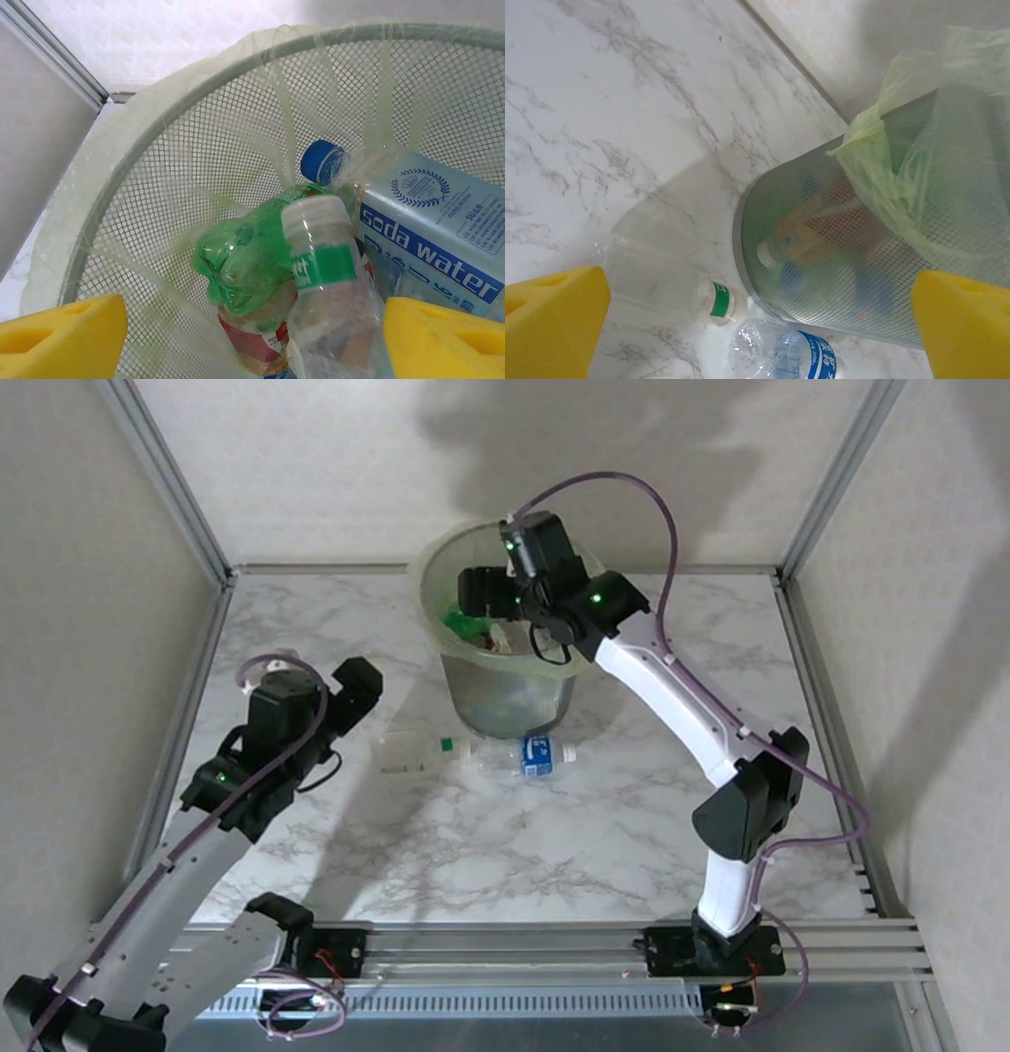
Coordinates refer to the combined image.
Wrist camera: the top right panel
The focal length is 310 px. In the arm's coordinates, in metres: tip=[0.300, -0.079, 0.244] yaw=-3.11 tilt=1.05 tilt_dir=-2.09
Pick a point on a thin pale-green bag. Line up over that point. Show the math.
Thin pale-green bag: pixel (900, 158)
Spot straight below the gripper: (575, 284)
Error right in the image ≈ 0.142 m
Error up in the image ≈ 0.089 m
Image right, in the arm's axes = (cos(yaw), sin(yaw)) = (cos(-3.11), sin(-3.11)) = (-1.000, -0.032)
Image up, in the arm's axes = (-sin(yaw), cos(yaw)) = (0.032, -1.000)
Move = error right × image right + error up × image up = 0.142 × (-1.000, -0.032) + 0.089 × (0.032, -1.000) = (-0.139, -0.094) m
Goal = tip + move = (0.300, -0.079) + (-0.139, -0.094) = (0.161, -0.173) m
Distance to move = √((-0.139)² + (-0.094)²) = 0.168 m
Already lined up (within 0.02 m)? 0.168 ≥ 0.02, so no
